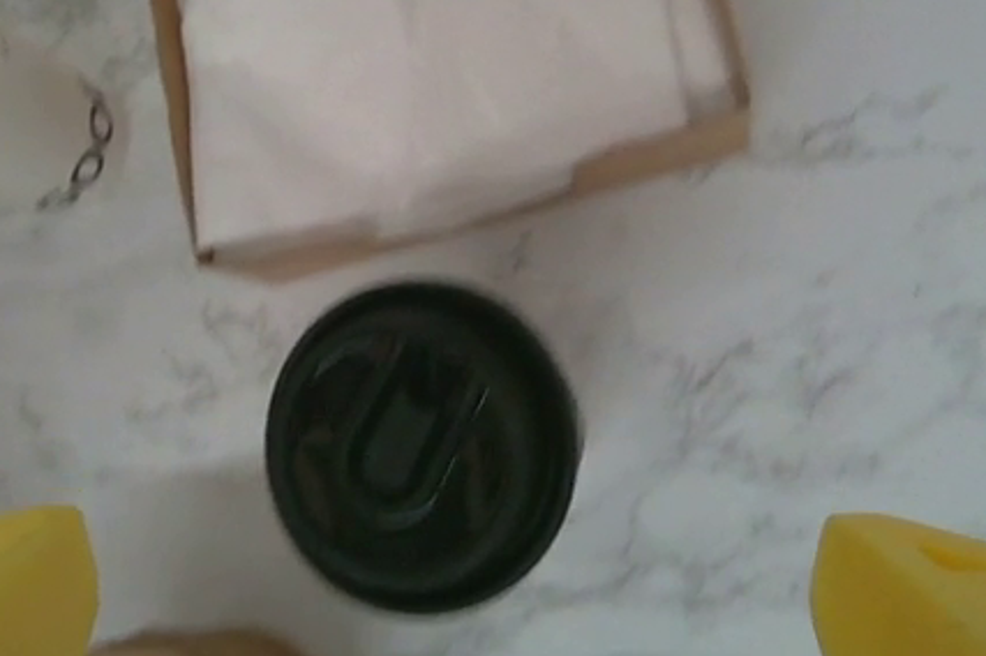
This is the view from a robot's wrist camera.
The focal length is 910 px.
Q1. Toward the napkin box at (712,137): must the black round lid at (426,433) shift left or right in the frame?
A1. right

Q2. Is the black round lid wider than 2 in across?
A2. yes

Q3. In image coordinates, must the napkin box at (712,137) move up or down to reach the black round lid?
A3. down

